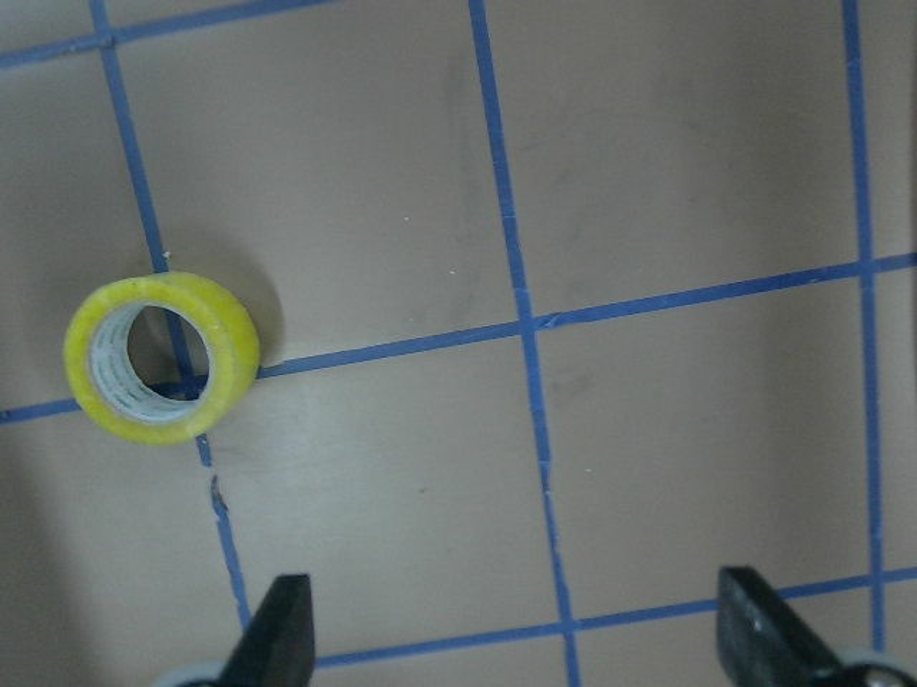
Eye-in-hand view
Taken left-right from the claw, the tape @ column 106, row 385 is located 24.9 cm to the left.
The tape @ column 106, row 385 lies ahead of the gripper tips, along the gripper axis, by 28.4 cm.
